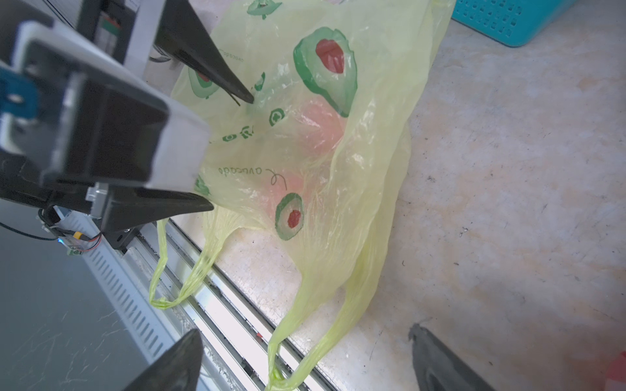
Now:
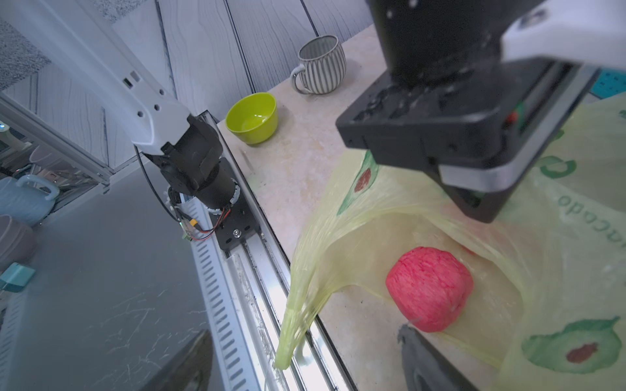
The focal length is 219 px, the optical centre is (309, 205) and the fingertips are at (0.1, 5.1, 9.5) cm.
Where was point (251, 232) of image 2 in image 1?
[142, 221]
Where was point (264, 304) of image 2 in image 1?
[170, 280]
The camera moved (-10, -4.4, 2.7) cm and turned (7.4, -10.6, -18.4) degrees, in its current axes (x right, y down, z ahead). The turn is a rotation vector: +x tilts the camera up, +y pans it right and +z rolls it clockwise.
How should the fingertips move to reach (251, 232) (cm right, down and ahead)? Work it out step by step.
Match in image 1: (142, 221)
Lens distortion: small
Corrected for the turn = (142, 221) rotated by (-7.4, 10.6, 18.4) degrees = (197, 204)
Shift in x = 197 - 251 = -54 px
Pixels from centre = 197 - 309 = -112 px
Depth = (focal length · move right - pixels from centre · move ahead) / shift = (219 · (-10) - (-112) · 2.7) / (-54) = (-2190 - (-302.4)) / (-54) = -1887.6 / (-54) = 35.0 cm
Right of the camera ≈ -9.3 cm
Down from the camera ≈ 4.0 cm
From the fingertips = (right, down, depth) - fingertips = (-9.3, 4.0, 35.0) - (0.1, 5.1, 9.5) = (-9.4, -1.1, 25.5) cm
Between the fingers? no
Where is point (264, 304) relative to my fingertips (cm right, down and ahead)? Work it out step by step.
Match in image 1: (170, 280)
Lens distortion: small
Corrected for the turn = (170, 280) rotated by (-7.4, 10.6, 18.4) degrees = (198, 264)
Shift in x = 198 - 264 = -66 px
Pixels from centre = 198 - 309 = -111 px
Depth = (focal length · move right - pixels from centre · move ahead) / shift = (219 · (-10) - (-111) · 2.7) / (-66) = (-2190 - (-299.7)) / (-66) = -1890.3 / (-66) = 28.6 cm
Right of the camera ≈ -5.8 cm
Down from the camera ≈ 12.0 cm
From the fingertips = (right, down, depth) - fingertips = (-5.8, 12.0, 28.6) - (0.1, 5.1, 9.5) = (-5.9, 6.9, 19.1) cm
Between the fingers? no
